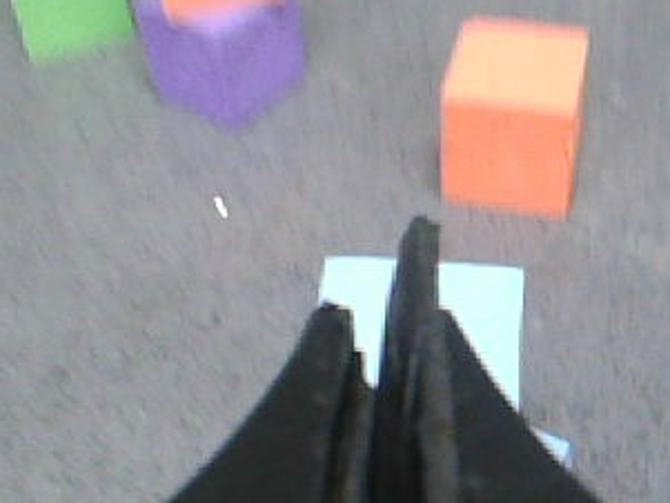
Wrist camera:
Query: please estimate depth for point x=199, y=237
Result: 51.2 cm.
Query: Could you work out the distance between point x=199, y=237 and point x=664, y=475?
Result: 23.0 cm.
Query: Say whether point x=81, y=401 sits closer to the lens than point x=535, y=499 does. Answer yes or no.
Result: No.
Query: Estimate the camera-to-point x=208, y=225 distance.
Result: 51.6 cm.
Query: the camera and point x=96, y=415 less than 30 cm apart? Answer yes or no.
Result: No.
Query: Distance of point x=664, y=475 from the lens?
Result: 40.2 cm.
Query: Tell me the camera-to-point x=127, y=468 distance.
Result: 42.5 cm.
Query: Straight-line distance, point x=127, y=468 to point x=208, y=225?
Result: 13.1 cm.
